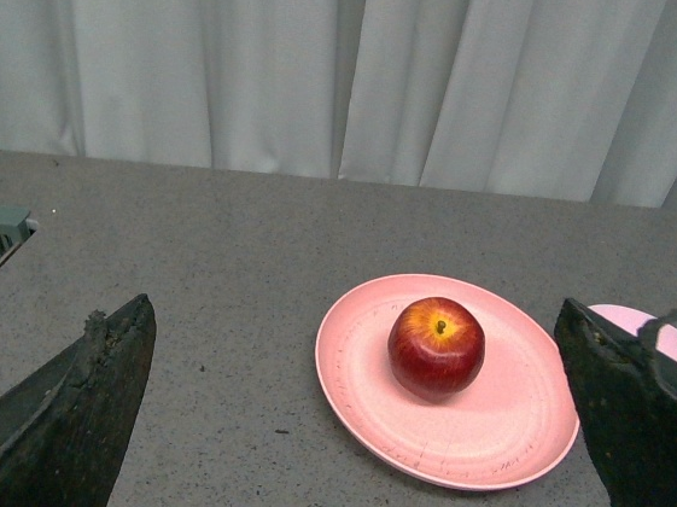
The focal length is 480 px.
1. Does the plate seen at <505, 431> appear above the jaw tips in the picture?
No.
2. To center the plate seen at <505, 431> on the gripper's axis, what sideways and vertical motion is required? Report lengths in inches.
The gripper should go 6.0 in right and 10.9 in down.
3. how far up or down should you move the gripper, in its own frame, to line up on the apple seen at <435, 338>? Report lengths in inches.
The up/down move of the end effector in its own frame that lines it up with the apple seen at <435, 338> is 8.0 in down.
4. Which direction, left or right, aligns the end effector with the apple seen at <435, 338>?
Right, that's it.
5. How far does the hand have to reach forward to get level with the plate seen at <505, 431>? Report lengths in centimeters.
Around 17.6 cm to go.
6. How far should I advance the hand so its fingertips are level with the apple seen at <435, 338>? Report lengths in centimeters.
Something like 20.8 cm.
